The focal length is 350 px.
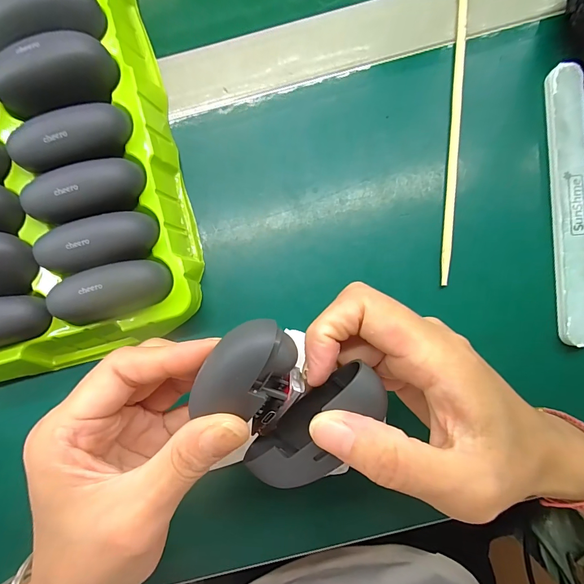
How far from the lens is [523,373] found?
0.23m

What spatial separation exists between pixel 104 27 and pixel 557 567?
1.13 m

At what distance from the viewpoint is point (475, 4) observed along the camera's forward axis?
24.2cm

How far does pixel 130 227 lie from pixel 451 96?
8.51 inches

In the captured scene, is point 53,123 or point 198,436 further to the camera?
point 53,123

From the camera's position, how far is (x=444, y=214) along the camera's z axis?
23.3 cm

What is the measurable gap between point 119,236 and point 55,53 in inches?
4.01

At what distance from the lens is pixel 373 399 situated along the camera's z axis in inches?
5.24

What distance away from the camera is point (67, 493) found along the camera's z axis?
0.13 meters

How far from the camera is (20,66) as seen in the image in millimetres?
197

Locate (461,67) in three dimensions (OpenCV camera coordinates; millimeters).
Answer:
(108, -140, 240)

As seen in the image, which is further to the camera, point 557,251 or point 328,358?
point 557,251

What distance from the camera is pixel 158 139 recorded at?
218 millimetres

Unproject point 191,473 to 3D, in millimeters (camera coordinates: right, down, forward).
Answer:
(-39, 71, 128)

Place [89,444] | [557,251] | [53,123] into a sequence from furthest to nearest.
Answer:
1. [557,251]
2. [53,123]
3. [89,444]

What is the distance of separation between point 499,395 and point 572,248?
15.0 centimetres

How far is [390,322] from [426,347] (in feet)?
0.05

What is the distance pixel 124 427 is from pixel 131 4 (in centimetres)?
26.2

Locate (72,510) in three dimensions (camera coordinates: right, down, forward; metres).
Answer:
(-0.084, 0.085, 0.124)

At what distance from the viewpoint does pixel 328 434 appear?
12.2 centimetres

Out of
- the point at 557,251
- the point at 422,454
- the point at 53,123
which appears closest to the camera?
the point at 422,454

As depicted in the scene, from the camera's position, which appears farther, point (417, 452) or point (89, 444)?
point (89, 444)

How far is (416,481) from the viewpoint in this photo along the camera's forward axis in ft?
0.37
